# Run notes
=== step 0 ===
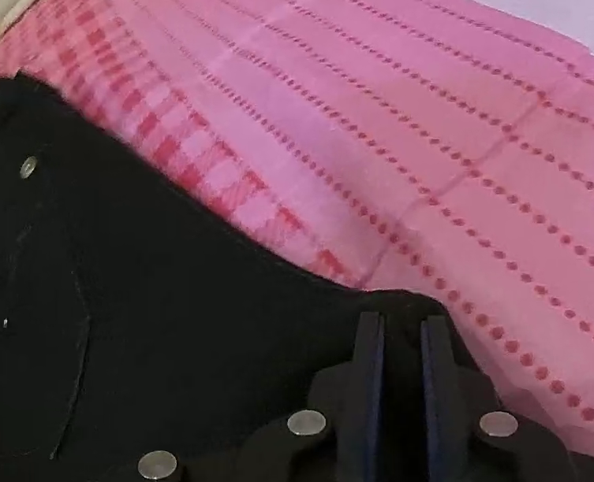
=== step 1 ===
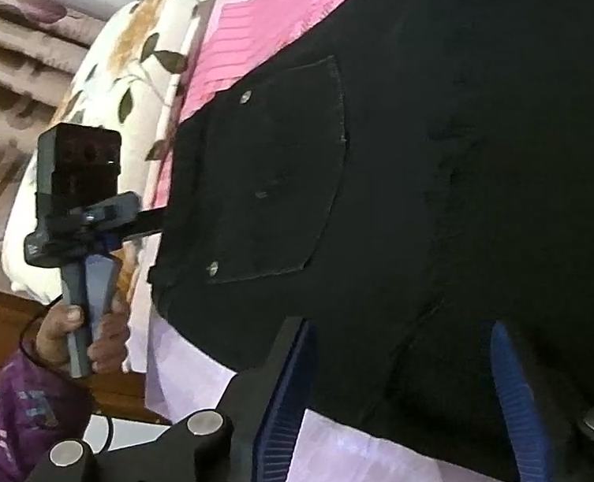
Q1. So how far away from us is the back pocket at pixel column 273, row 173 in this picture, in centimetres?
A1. 26.1

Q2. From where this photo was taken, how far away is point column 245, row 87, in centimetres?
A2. 32.0

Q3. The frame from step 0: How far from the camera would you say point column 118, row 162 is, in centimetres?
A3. 20.7

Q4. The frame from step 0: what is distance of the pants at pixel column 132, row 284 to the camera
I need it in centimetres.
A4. 16.6

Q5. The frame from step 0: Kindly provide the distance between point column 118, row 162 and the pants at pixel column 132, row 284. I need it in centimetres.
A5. 6.8

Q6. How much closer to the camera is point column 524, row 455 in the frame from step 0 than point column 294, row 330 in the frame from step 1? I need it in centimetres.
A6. 5.4

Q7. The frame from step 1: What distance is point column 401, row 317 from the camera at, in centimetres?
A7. 15.9

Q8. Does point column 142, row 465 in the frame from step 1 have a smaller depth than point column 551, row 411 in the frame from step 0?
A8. Yes.

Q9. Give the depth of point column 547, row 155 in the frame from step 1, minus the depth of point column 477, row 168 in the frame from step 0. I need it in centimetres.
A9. -3.5

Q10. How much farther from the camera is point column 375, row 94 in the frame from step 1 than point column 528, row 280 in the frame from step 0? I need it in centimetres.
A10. 6.6

